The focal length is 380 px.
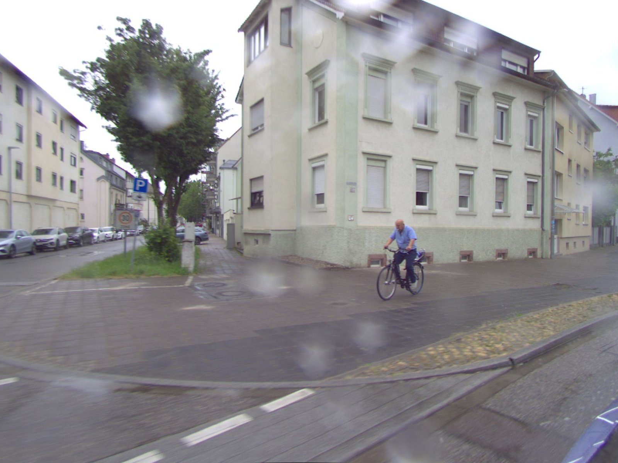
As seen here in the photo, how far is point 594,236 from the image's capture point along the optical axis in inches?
1216

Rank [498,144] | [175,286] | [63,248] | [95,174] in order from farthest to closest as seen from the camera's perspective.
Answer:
1. [95,174]
2. [63,248]
3. [498,144]
4. [175,286]

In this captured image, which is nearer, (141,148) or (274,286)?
(274,286)

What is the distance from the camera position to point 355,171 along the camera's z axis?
1418 cm

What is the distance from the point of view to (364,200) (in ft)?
47.5

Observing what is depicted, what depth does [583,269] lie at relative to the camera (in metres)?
14.6

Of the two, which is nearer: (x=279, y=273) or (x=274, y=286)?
(x=274, y=286)

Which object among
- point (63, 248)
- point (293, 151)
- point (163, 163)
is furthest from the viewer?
point (63, 248)

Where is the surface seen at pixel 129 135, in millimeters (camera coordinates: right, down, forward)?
(-5869, -3020, 12348)

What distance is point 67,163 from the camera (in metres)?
39.3

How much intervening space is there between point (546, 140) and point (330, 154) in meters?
13.2

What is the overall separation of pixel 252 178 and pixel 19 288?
37.1 ft

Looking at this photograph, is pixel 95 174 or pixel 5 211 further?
pixel 95 174

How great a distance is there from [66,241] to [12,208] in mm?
5660

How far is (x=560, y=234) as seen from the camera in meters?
22.9

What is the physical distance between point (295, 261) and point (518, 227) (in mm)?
11890

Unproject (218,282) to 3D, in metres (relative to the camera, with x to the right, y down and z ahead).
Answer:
(-2.33, 1.26, 9.83)

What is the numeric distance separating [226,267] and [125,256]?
529cm

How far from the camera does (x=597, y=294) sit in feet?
28.2

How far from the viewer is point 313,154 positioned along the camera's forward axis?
52.4 feet

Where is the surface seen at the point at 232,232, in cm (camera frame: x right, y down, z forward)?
(-504, 7, 2500)

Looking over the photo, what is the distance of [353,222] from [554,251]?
513 inches

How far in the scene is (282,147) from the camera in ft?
54.7
